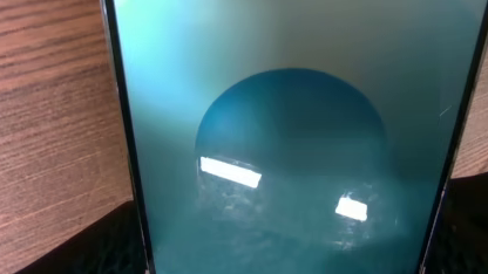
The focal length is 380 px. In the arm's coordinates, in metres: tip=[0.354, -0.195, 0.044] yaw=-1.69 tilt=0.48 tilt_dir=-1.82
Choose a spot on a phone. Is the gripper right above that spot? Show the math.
Phone: at (296, 27)
Where the gripper would land: (284, 222)
Error right in the picture ≈ 0.002 m
Error up in the picture ≈ 0.053 m
Picture right, in the arm's axes = (cos(yaw), sin(yaw)) = (cos(-1.69), sin(-1.69)) = (-0.119, -0.993)
Picture up, in the arm's axes = (-sin(yaw), cos(yaw)) = (0.993, -0.119)
Move = error right × picture right + error up × picture up = 0.002 × (-0.119, -0.993) + 0.053 × (0.993, -0.119) = (0.052, -0.008) m
Target = tip + move = (0.354, -0.195) + (0.052, -0.008) = (0.406, -0.203) m
Length of the move = √(0.052² + (-0.008)²) = 0.053 m
Lined up (within 0.02 m)? 0.053 ≥ 0.02, so no
